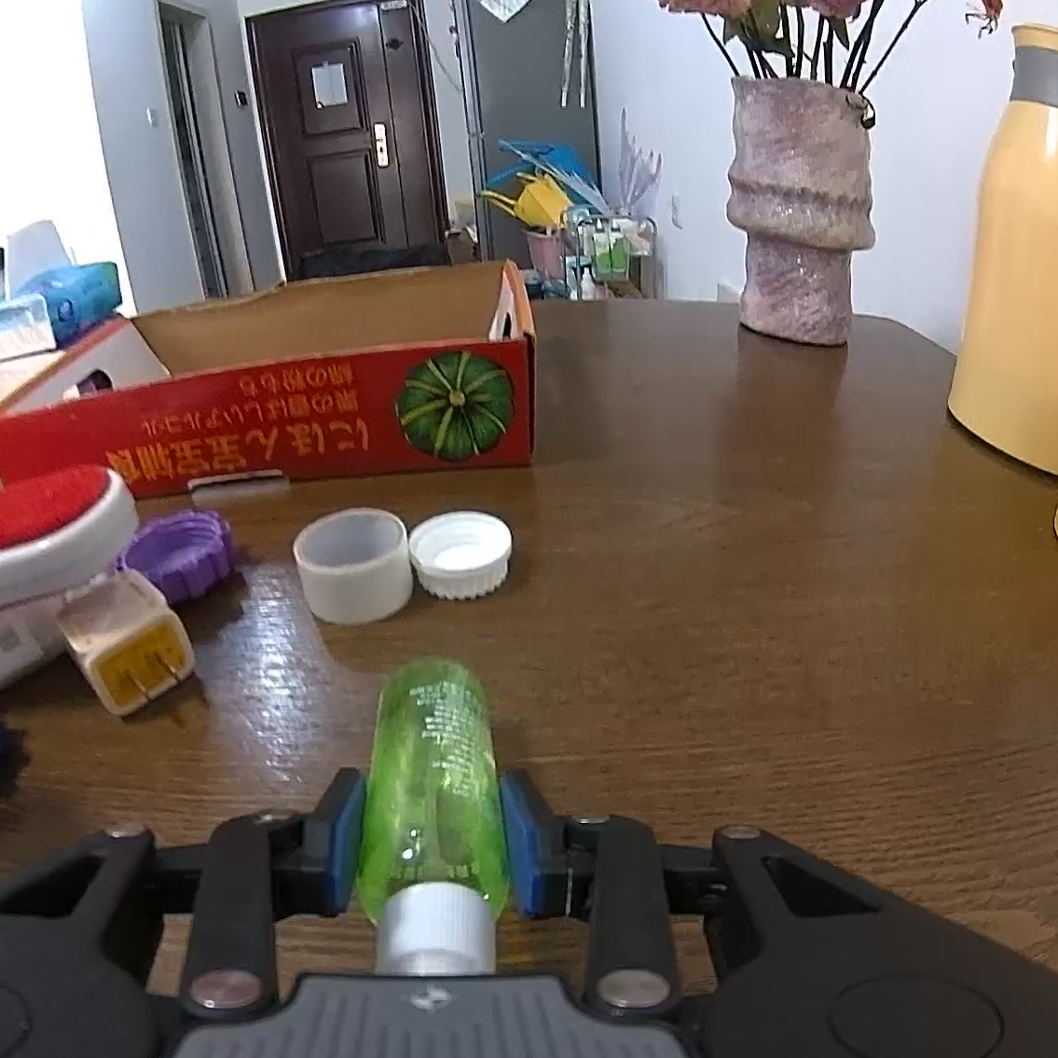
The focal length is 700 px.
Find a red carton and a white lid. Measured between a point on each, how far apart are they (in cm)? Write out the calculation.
Red carton: pixel (386, 371), depth ≈ 32.2 cm
White lid: pixel (459, 552), depth ≈ 27.1 cm
Gap in the image plane ≈ 10.0 cm
Depth gap = 32.2 - 27.1 = 5.1 cm
Distance = sqrt(gap in the image plane^2 + depth gap^2) = sqrt(10.0^2 + 5.1^2) = 11.2 cm
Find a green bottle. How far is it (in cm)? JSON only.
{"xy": [432, 859], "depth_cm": 11.1}
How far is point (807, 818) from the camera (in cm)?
17.6
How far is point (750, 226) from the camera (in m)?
0.481
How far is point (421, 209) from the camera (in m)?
4.086
